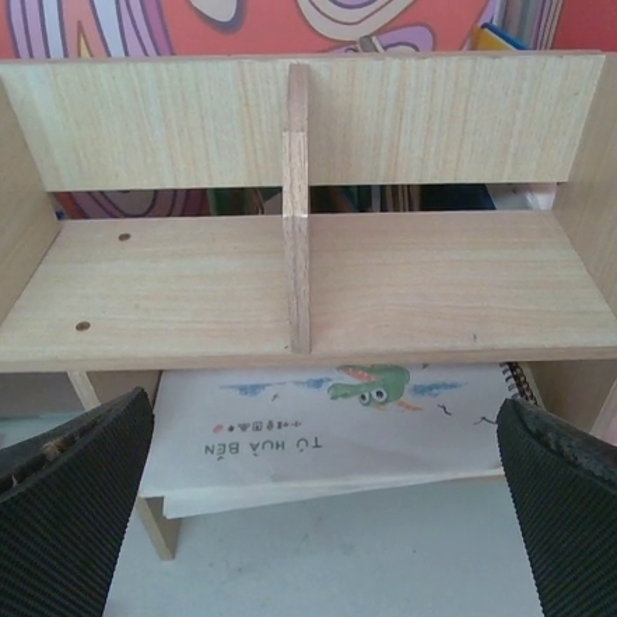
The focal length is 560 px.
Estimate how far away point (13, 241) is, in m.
0.34
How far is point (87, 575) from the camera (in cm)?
11.1
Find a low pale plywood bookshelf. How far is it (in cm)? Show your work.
Pixel: (565, 290)
Edge pixels: (294, 366), (303, 57)
Size in the image = sqrt((303 - 294)^2 + (366 - 57)^2) = 309 px
True size: about 18.4 cm
Depth = focal length * true size / size in the image = 560 * 18.4 / 309 = 33.3 cm
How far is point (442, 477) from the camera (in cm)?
38.4
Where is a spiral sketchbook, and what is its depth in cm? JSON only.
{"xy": [245, 440], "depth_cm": 40.4}
